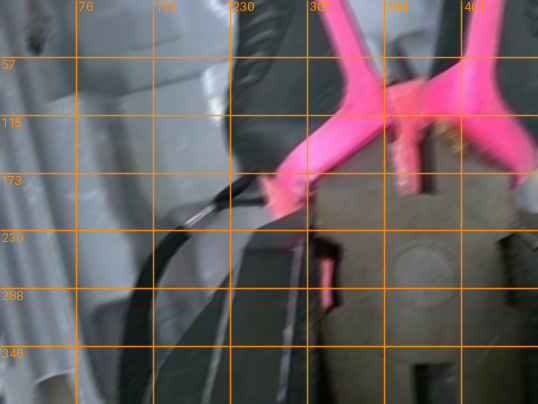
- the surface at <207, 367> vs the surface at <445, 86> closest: The surface at <207, 367>.
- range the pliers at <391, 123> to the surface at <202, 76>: 4 in.
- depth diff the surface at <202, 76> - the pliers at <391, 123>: 4 in.
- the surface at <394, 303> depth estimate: 3 in.
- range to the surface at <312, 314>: 3 in.
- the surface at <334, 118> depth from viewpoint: 3 in.
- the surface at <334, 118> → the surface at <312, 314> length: 1 in.
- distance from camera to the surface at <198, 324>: 3 in.
